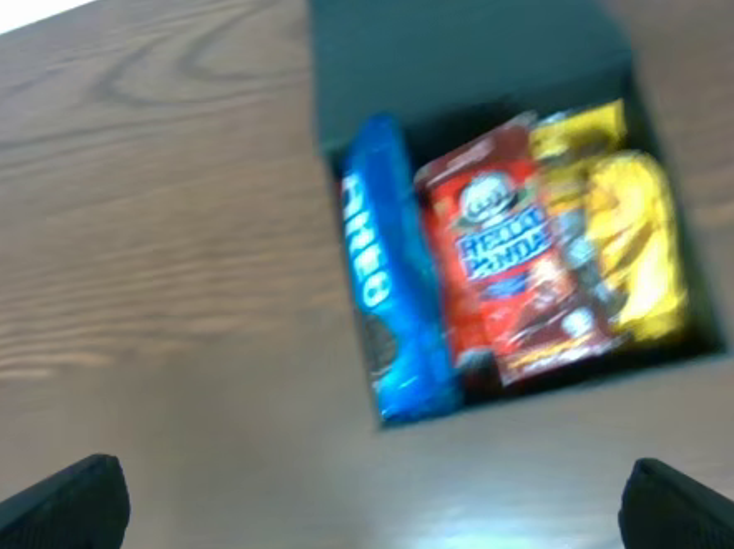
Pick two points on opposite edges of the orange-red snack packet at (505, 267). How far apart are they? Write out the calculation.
Real size ≈ 13.9 cm
Edges: (461, 148), (543, 371)
Size in pixels = √((543 - 461)² + (371 - 148)²) = 238 px
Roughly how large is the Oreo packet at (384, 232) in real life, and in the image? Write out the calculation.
Real size ≈ 17.8 cm
Edges: (363, 127), (421, 418)
Size in pixels = √((421 - 363)² + (418 - 127)²) = 297 px
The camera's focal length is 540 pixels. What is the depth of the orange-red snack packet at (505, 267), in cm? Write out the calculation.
Distance from the camera = focal length × real size / size in pixels = 540 × 13.9 / 238 = 31.5 cm
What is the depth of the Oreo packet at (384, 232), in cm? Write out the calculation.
Distance from the camera = focal length × real size / size in pixels = 540 × 17.8 / 297 = 32.4 cm
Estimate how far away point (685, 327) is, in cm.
31.7
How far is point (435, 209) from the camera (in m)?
0.331
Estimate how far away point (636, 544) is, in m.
0.090
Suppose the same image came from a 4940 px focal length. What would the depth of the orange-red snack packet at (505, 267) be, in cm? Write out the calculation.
Distance from the camera = focal length × real size / size in pixels = 4940 × 13.9 / 238 = 288.5 cm
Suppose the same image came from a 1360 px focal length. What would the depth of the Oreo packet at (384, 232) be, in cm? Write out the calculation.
Distance from the camera = focal length × real size / size in pixels = 1360 × 17.8 / 297 = 81.5 cm
